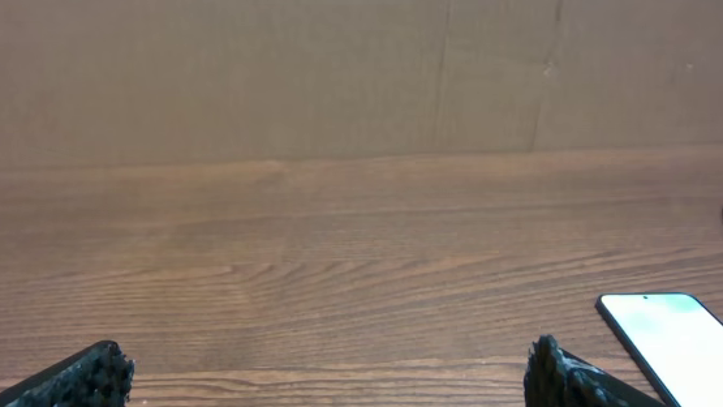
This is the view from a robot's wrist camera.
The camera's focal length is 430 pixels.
**Question:** whats the distance to the phone from the gripper fingers
Measure in centimeters.
**Answer:** 31.6 centimetres

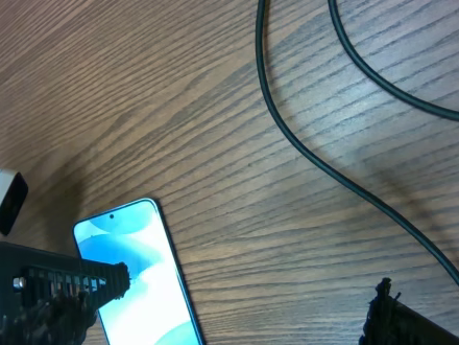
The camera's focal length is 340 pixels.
**Question:** whats the distance to the phone from the gripper fingers
Measure in centimeters.
**Answer:** 20.8 centimetres

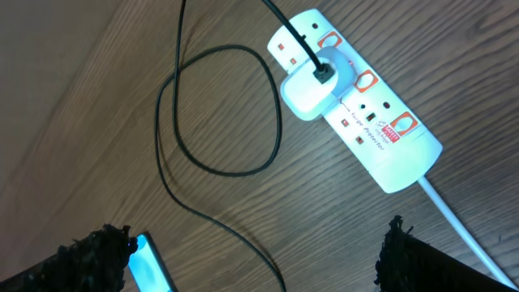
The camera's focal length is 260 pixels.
**Question:** whats the distance to the phone from the gripper fingers
Measure in centimeters.
**Answer:** 41.8 centimetres

